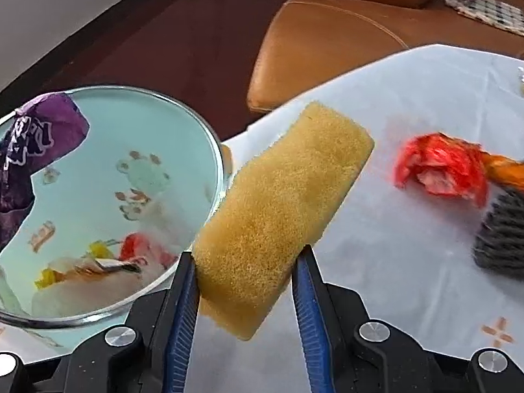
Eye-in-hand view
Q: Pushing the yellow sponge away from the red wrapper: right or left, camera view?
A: left
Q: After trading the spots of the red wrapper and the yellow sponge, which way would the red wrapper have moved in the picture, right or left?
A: left
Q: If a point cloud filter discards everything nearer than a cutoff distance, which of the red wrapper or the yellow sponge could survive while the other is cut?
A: the red wrapper
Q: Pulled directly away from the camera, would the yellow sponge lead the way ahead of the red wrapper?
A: no
